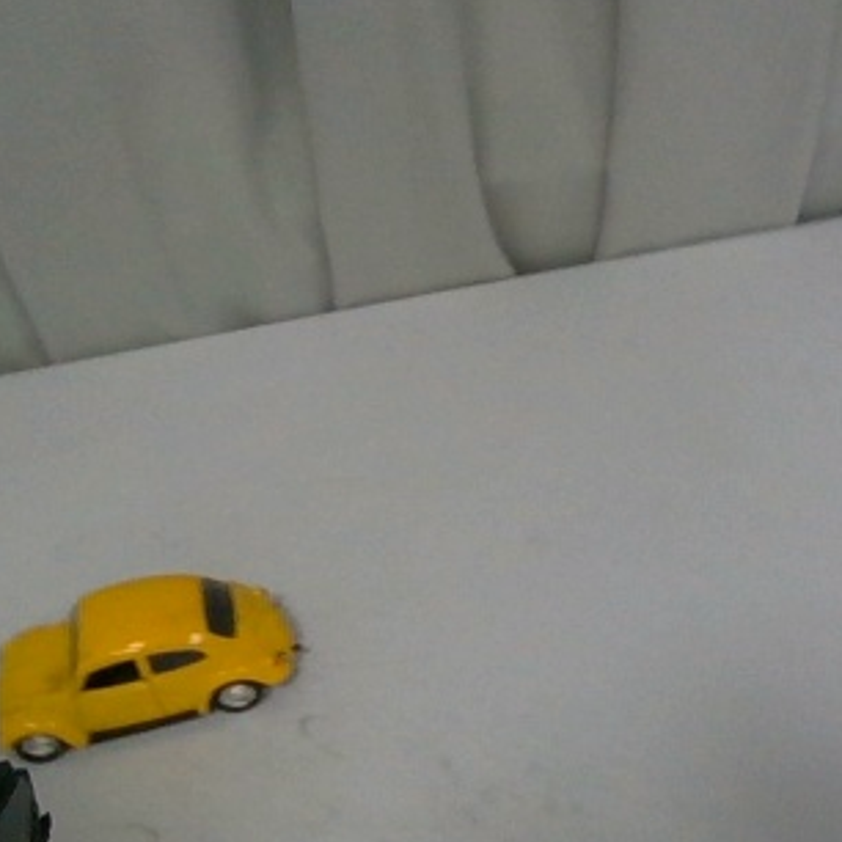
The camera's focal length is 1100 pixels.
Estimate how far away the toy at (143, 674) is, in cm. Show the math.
Actual size: about 4.8 cm
Opposite edges: (120, 585), (156, 724)
Size in the image = sqrt((156 - 120)^2 + (724 - 585)^2) = 144 px
Distance = focal length * actual size / size in the image = 1100 * 4.8 / 144 = 36.7 cm
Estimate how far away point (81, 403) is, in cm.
54.5
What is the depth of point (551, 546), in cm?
43.9
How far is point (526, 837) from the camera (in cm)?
34.4
